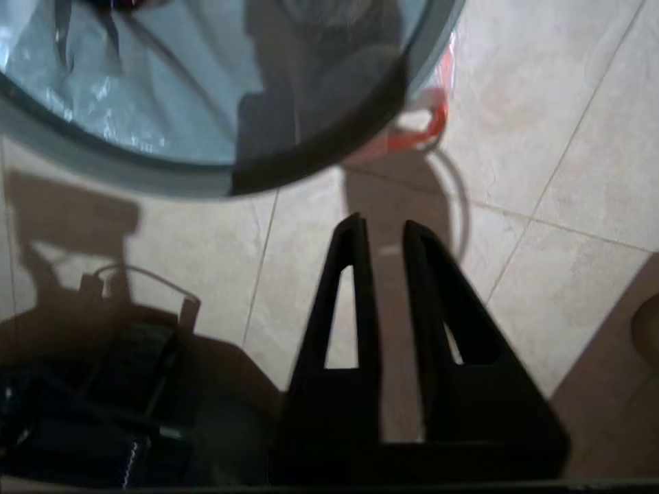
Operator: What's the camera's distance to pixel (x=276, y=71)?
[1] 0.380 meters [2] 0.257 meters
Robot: 2
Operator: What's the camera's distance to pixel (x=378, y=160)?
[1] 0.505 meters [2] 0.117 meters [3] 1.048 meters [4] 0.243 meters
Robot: 1
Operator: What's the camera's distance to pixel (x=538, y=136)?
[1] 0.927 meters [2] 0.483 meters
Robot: 2
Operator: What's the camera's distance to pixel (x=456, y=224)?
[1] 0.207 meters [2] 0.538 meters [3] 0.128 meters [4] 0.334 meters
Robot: 2
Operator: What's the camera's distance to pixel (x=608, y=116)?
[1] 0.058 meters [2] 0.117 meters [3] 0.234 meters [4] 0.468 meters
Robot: 4
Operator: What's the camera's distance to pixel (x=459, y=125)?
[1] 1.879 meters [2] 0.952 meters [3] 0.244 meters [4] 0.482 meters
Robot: 4
